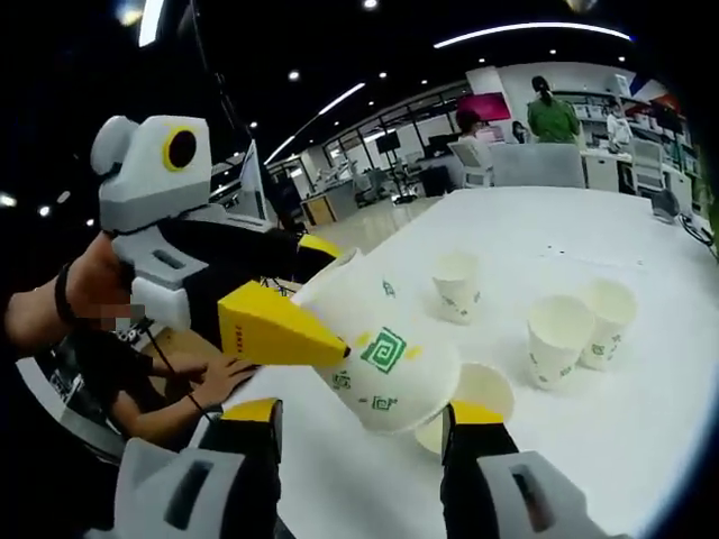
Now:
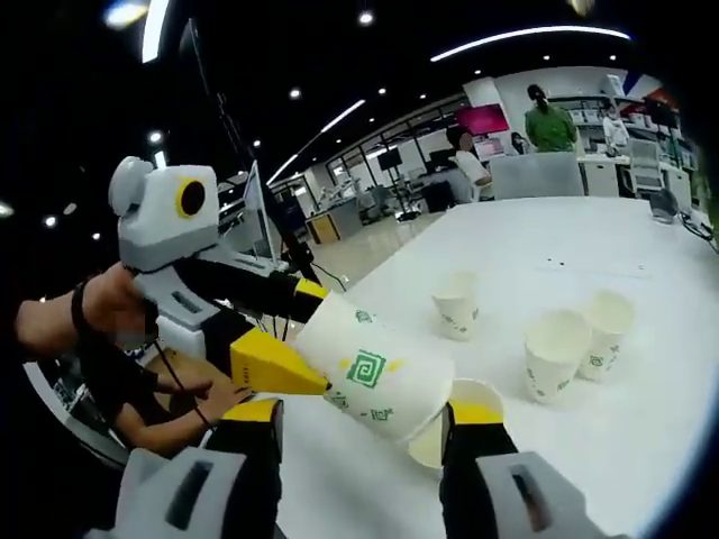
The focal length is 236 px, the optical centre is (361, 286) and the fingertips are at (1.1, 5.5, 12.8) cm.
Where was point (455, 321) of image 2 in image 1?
[456, 304]
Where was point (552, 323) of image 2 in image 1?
[555, 310]
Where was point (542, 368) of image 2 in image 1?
[544, 354]
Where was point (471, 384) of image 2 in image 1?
[477, 368]
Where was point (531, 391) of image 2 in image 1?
[534, 377]
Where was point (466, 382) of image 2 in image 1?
[472, 365]
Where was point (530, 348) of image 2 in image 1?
[534, 333]
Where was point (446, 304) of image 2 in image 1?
[447, 286]
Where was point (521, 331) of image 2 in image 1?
[524, 317]
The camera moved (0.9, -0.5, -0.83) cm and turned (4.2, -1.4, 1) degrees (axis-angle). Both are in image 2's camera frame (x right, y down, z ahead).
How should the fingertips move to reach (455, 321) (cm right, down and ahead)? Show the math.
Match in image 1: (456, 304)
Lens distortion: small
With the camera's turn undone = (456, 304) rotated by (-4.2, 1.4, -1) degrees = (464, 320)
Parallax in x = 464 - 455 = 9 px, too small to triangulate
Depth ~ 31.0 cm
Right of the camera ~ 13.2 cm
Down from the camera ~ 4.9 cm
Offset = (right, down, depth) - fingertips = (13.2, 4.9, 31.0) - (1.1, 5.5, 12.8) = (12.1, -0.6, 18.2) cm
If I closed now, would that point be between the fingertips? no
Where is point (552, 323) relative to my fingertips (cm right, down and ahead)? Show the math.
Match in image 1: (555, 310)
Lens distortion: too large to triangulate
Depth ~ 17.4 cm
Right of the camera ~ 18.8 cm
Down from the camera ~ 3.7 cm
Offset = (right, down, depth) - fingertips = (18.8, 3.7, 17.4) - (1.1, 5.5, 12.8) = (17.7, -1.8, 4.6) cm
If I closed now, would that point be between the fingertips? no
